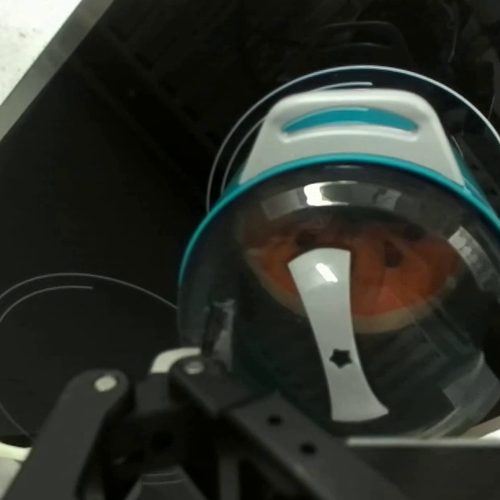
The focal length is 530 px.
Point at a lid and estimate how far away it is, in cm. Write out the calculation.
Pixel: (348, 259)
Endpoints: (190, 245), (481, 334)
Size in pixels = sqrt((481 - 190)**2 + (334 - 245)**2) = 304 px
Physical size ~ 9.4 cm
Depth = focal length * physical size / size in pixels = 530 * 9.4 / 304 = 16.4 cm
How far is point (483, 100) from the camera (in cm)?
21.0
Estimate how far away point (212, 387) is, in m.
0.110
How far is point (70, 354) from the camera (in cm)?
32.8
